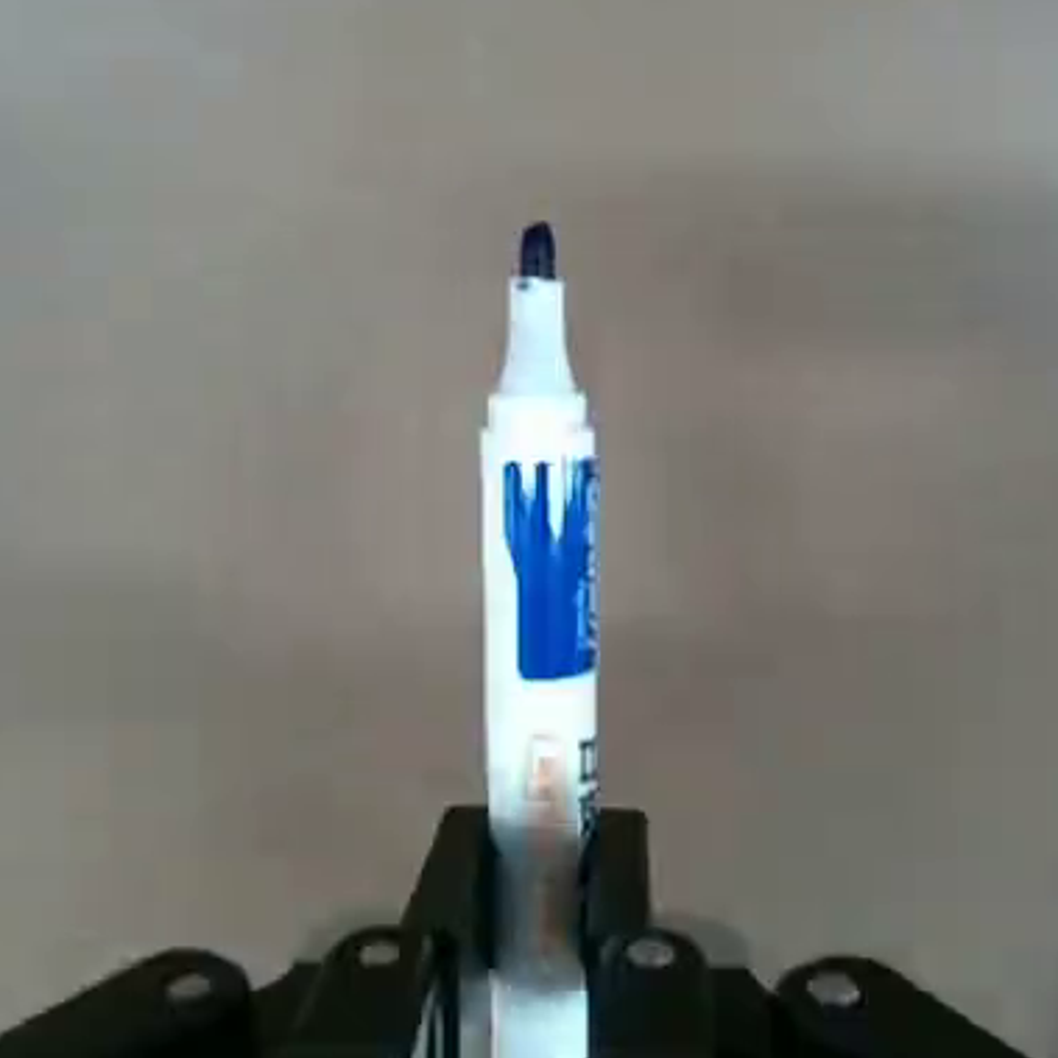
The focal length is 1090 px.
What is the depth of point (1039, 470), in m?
0.241
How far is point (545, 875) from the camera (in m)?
0.139
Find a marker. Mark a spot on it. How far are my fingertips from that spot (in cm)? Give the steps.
Where the fingertips would meet: at (547, 866), depth ≈ 15.6 cm
Marker: at (540, 484), depth ≈ 13.3 cm
Ahead = object depth - fingertip depth = 13.3 - 15.6 = -2.3 cm
Right of the fingertips ≈ 0.0 cm
Down from the fingertips ≈ -5.4 cm
Total distance = √(ahead² + right² + down²) = √((-2.3)² + 0.0² + (-5.4)²) = 5.9 cm
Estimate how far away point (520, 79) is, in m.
0.202
